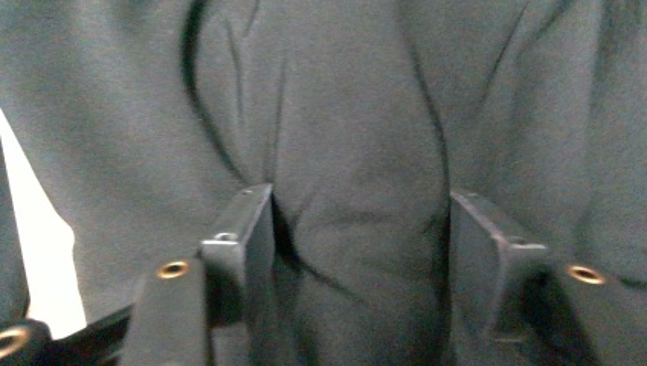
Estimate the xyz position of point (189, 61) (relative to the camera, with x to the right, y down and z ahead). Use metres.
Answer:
(-0.039, -0.036, 0.098)

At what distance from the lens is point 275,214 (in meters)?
0.098

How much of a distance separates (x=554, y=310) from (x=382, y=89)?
0.216 feet

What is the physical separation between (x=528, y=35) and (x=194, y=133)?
0.101 metres

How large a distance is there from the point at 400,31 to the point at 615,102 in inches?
2.55

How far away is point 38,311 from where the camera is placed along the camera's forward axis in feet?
0.318

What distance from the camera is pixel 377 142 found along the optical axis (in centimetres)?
9.4

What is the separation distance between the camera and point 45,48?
97 millimetres

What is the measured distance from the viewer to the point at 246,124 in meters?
0.096

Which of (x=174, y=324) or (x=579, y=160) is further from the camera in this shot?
(x=579, y=160)

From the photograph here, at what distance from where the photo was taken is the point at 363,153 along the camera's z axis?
0.094 m

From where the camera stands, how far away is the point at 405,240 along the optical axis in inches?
3.73

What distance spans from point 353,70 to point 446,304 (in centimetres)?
7.3

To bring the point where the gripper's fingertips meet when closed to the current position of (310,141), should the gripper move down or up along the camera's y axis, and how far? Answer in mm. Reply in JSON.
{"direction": "up", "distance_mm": 18}

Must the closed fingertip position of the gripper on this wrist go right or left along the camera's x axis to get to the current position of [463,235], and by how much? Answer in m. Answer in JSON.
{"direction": "right", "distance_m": 0.028}

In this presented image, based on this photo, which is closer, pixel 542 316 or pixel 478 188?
pixel 542 316

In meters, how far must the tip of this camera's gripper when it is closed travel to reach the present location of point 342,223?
0.018

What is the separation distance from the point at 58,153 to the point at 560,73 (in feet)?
0.482

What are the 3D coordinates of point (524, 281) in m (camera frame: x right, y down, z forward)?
(0.042, 0.021, 0.068)

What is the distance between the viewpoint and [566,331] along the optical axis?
0.057 m

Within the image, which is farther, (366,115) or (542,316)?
(366,115)

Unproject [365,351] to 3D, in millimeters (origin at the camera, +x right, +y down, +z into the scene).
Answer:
(12, 49, 95)

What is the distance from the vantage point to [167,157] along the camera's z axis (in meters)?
0.095

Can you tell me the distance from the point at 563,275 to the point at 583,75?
6.3cm

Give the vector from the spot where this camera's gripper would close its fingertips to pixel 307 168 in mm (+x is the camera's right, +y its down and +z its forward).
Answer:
(-13, -11, -18)
